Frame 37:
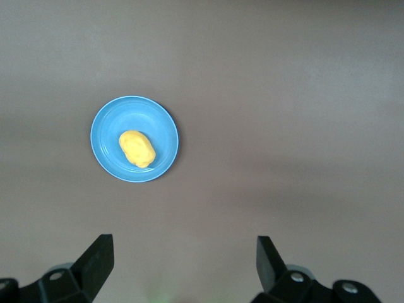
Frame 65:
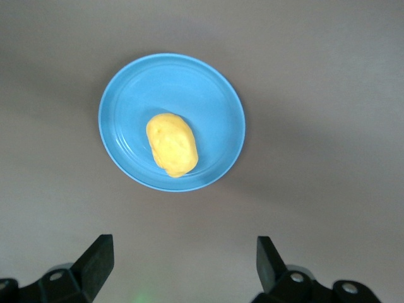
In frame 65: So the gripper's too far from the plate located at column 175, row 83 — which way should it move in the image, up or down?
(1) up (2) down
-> 1
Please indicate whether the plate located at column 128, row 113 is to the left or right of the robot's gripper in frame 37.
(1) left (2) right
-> 1
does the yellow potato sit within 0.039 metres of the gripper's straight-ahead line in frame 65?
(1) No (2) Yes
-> 1
